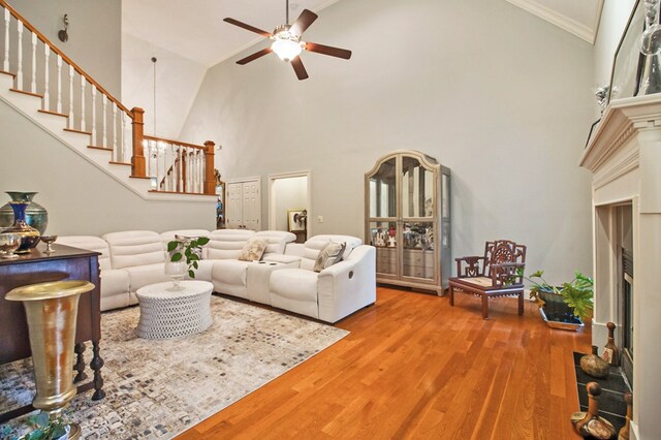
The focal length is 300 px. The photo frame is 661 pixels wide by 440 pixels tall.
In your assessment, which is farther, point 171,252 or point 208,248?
point 208,248

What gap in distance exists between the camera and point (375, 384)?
2.04 m

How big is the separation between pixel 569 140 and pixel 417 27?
111 inches

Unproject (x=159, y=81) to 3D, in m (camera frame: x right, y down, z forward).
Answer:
(-4.44, -3.61, 7.80)

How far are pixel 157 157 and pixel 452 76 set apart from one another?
496 centimetres

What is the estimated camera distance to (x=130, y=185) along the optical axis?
183 inches

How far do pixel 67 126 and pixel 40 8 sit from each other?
2.09 m

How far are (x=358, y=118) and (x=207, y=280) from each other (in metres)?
3.75

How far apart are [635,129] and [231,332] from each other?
314 cm

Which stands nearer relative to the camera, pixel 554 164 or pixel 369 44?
pixel 554 164

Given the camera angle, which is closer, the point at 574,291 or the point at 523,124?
the point at 574,291

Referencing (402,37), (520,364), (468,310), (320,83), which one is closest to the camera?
(520,364)

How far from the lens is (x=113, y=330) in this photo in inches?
119

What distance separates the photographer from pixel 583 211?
12.0ft

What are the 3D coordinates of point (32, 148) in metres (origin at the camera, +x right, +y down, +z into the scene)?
(-3.70, -0.89, 3.72)

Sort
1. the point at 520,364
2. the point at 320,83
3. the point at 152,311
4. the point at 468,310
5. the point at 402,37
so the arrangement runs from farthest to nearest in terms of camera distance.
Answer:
the point at 320,83 → the point at 402,37 → the point at 468,310 → the point at 152,311 → the point at 520,364

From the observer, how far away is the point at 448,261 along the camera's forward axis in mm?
4449

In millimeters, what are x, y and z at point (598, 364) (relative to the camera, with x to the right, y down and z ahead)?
(1844, 991, 2064)

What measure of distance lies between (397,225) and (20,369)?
13.7ft

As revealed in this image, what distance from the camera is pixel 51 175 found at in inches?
152

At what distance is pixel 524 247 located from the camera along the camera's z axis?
3.60 metres

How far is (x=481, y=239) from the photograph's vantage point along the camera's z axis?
432cm

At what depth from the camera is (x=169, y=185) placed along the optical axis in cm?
552
